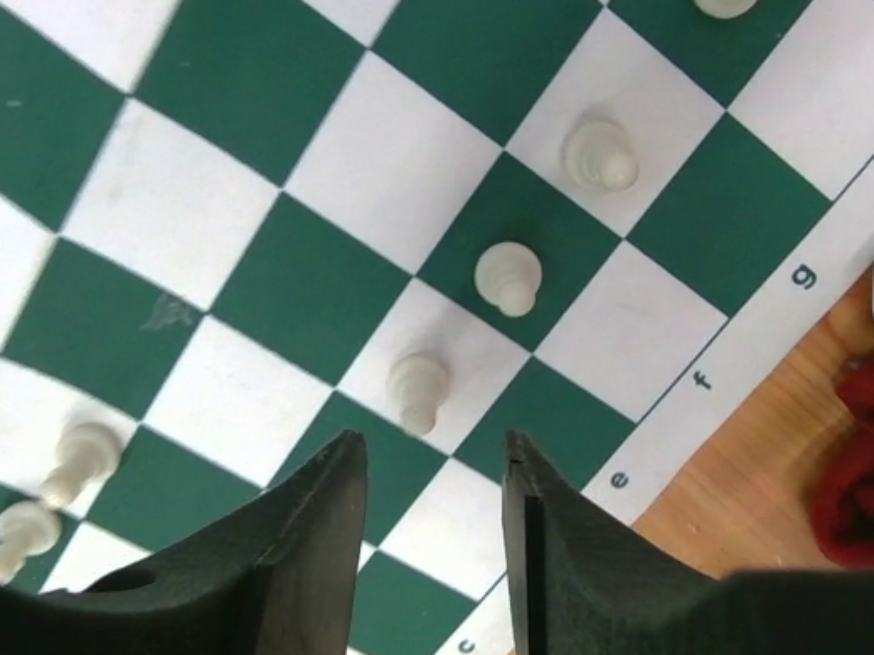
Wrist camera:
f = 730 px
From the hand's current position, the cream-white pawn @ (88, 448) is to the left.
The remaining forward travel before the fingers are even with the small white pawn @ (416, 374) is 3.2 centimeters.
I need to move sideways to line up with the small white pawn @ (416, 374), and the move is 0.5 centimeters left.
